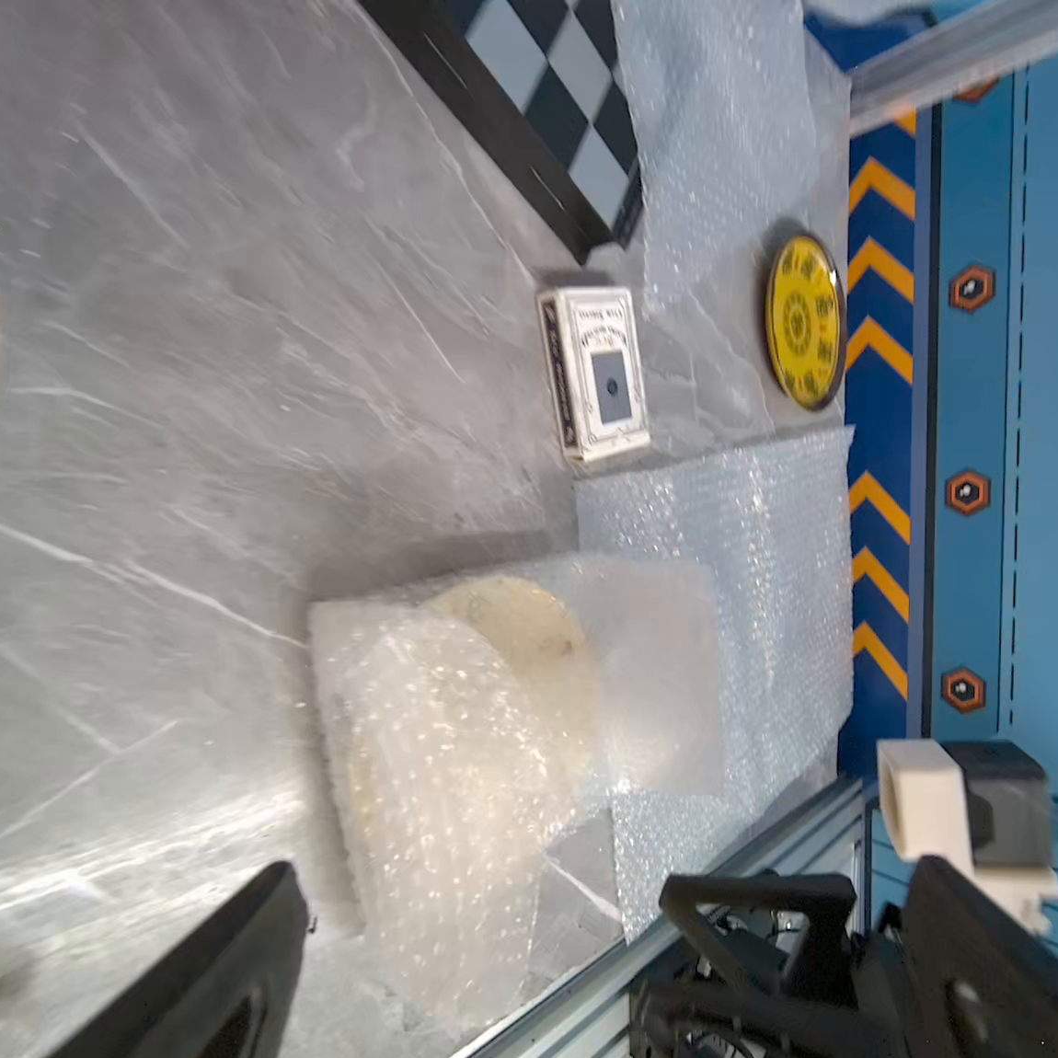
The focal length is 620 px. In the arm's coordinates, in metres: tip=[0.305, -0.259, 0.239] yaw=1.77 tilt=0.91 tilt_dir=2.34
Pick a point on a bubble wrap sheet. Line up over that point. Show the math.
Bubble wrap sheet: at (749, 511)
Going straight down, the gripper lands at: (202, 667)
Error right in the picture ~ 0.392 m
Error up in the picture ~ 0.061 m
Picture right, in the arm's axes = (cos(yaw), sin(yaw)) = (cos(1.77), sin(1.77)) = (-0.198, 0.980)
Picture up, in the arm's axes = (-sin(yaw), cos(yaw)) = (-0.980, -0.198)
Move = error right * picture right + error up * picture up = 0.392 * (-0.198, 0.980) + 0.061 * (-0.980, -0.198) = (-0.137, 0.372) m
New position = tip + move = (0.305, -0.259) + (-0.137, 0.372) = (0.168, 0.113) m
Length of the move = sqrt((-0.137)**2 + 0.372**2) = 0.396 m
Already lined up (within 0.02 m)? 0.396 >= 0.02, so no
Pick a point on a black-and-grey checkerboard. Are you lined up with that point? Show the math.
Black-and-grey checkerboard: at (540, 48)
Going straight down, the gripper lands at: (202, 667)
Error right in the picture ~ 0.140 m
Error up in the picture ~ 0.276 m
Picture right, in the arm's axes = (cos(yaw), sin(yaw)) = (cos(1.77), sin(1.77)) = (-0.198, 0.980)
Picture up, in the arm's axes = (-sin(yaw), cos(yaw)) = (-0.980, -0.198)
Move = error right * picture right + error up * picture up = 0.140 * (-0.198, 0.980) + 0.276 * (-0.980, -0.198) = (-0.298, 0.083) m
New position = tip + move = (0.305, -0.259) + (-0.298, 0.083) = (0.007, -0.176) m
Length of the move = sqrt((-0.298)**2 + 0.083**2) = 0.309 m
Lined up (within 0.02 m)? 0.309 >= 0.02, so no
